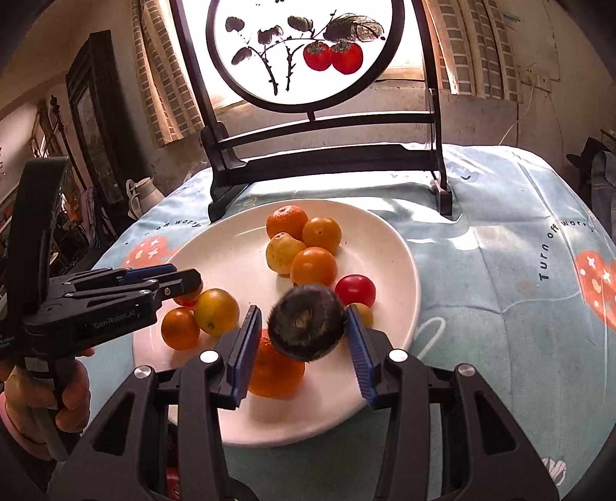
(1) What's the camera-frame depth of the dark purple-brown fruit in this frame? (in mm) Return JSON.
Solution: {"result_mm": 106}
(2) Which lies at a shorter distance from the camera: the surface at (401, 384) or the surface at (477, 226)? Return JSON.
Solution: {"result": "surface at (401, 384)"}
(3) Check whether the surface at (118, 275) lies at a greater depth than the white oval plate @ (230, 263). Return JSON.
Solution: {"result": false}
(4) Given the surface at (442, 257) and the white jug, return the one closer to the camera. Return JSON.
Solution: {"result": "surface at (442, 257)"}
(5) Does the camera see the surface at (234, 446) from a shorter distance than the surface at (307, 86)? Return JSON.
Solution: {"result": true}
